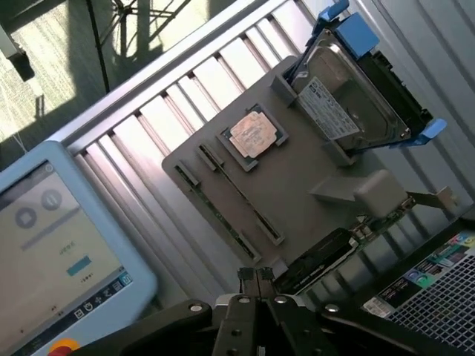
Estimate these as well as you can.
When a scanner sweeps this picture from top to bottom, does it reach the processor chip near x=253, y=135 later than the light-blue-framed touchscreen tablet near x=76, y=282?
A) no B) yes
A) no
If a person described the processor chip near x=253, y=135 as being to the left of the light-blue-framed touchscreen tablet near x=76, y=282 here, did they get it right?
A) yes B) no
B) no
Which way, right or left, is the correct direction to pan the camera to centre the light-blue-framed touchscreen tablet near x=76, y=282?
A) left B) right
A) left
